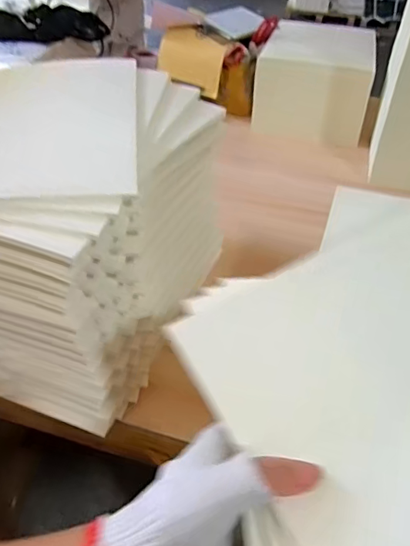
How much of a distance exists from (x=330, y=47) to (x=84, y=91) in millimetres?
669

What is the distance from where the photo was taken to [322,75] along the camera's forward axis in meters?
0.98

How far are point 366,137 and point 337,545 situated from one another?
0.95 meters

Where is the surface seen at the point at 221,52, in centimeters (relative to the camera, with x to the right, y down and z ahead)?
(4.0, -52.3, 109.7)

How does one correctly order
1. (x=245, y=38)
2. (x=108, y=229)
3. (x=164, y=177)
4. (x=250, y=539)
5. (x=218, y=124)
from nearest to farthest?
(x=250, y=539) → (x=108, y=229) → (x=164, y=177) → (x=218, y=124) → (x=245, y=38)

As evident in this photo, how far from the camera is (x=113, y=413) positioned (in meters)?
0.52

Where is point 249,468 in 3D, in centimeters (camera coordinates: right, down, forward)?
(2.4, 10.6, 24.8)

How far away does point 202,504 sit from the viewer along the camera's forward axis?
24.2cm

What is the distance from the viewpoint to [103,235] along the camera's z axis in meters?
0.39

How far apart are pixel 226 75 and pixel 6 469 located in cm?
111.1

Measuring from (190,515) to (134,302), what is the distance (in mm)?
271

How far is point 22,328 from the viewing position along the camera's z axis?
480 millimetres

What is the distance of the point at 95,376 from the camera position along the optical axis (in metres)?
0.47

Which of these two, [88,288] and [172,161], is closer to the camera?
[88,288]

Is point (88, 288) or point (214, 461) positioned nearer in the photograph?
point (214, 461)

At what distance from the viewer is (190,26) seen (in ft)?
3.61

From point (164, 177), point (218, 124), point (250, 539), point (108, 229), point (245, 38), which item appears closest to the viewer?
point (250, 539)

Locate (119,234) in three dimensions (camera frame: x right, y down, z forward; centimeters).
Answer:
(-7.5, -3.4, 41.2)

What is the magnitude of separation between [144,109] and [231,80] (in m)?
0.67

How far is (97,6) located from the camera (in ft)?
8.22

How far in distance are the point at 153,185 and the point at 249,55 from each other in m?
0.77

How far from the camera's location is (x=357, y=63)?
0.97 meters
